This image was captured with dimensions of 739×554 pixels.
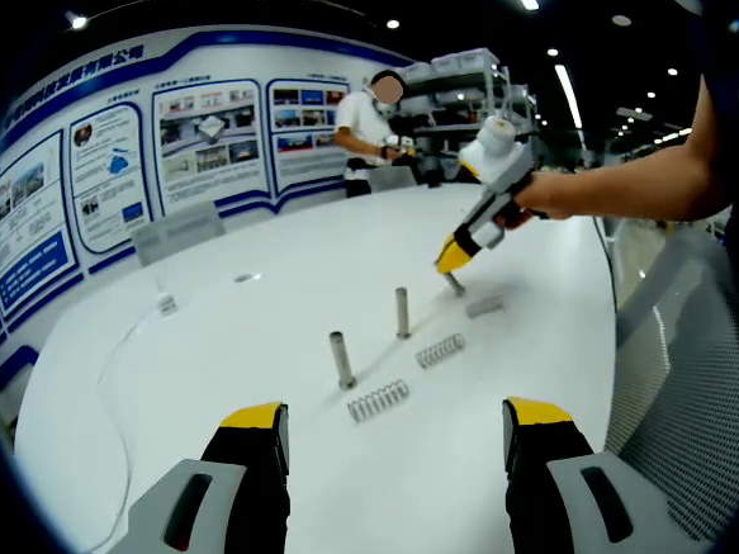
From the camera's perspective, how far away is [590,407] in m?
0.152

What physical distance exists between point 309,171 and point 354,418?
2.442 metres

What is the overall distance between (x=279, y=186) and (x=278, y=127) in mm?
539

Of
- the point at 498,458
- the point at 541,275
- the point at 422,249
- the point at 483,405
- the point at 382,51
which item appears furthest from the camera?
the point at 382,51

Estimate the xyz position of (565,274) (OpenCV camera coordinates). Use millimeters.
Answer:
(335, -5, 372)

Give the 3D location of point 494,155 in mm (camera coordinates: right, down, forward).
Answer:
(132, -132, 244)

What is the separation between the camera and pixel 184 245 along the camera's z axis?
0.893 m

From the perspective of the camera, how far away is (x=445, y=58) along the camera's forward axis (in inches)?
71.14

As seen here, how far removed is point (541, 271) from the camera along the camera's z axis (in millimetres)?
390

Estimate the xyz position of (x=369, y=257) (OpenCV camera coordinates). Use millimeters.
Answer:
(0, -37, 522)

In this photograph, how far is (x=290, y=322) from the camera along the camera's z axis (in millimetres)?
342

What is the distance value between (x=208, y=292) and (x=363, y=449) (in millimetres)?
436

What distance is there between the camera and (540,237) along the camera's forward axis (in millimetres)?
550

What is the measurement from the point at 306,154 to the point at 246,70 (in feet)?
3.303

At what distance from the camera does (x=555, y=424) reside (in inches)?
2.70

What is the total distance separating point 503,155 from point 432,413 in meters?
0.263

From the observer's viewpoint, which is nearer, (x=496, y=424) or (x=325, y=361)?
(x=496, y=424)

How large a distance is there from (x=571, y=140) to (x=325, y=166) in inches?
148.82

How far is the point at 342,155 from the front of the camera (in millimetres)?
2495

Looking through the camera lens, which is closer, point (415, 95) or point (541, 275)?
point (541, 275)

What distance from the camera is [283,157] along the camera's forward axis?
6.889 ft

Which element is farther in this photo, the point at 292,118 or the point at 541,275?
the point at 292,118

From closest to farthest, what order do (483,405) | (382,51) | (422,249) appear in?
(483,405) → (422,249) → (382,51)
